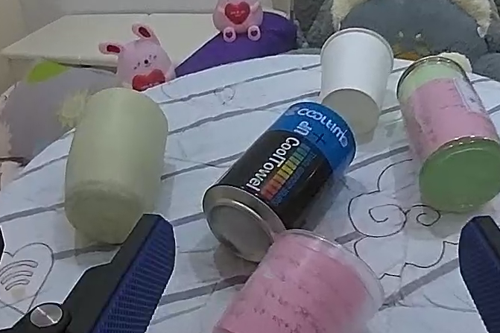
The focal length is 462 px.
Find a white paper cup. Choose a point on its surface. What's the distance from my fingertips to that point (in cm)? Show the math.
Where the fingertips would meet: pixel (318, 230), depth ≈ 12.9 cm
White paper cup: pixel (357, 74), depth ≈ 40.0 cm
Ahead = object depth - fingertip depth = 40.0 - 12.9 = 27.1 cm
Right of the fingertips ≈ 3.5 cm
Down from the fingertips ≈ -6.2 cm
Straight-line distance = √(ahead² + right² + down²) = √(27.1² + 3.5² + (-6.2)²) = 28.0 cm
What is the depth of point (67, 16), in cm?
170.8
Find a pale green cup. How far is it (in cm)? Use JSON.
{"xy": [115, 163], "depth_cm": 29.1}
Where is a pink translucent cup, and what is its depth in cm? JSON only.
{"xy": [298, 309], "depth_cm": 19.5}
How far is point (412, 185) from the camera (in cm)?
34.5
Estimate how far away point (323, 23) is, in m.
1.060
